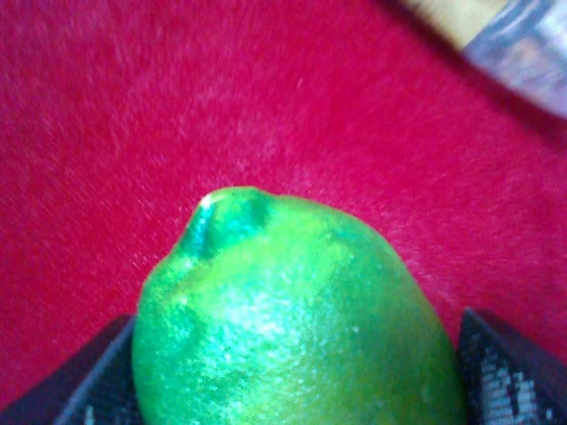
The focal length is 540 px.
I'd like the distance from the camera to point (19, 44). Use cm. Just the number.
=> 18.5
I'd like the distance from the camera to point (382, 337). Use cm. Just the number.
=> 9.2
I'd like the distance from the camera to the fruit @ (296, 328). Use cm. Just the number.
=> 8.8
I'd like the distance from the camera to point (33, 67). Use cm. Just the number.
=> 18.7
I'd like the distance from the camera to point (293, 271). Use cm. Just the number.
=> 9.2
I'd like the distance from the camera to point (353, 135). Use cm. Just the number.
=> 19.4
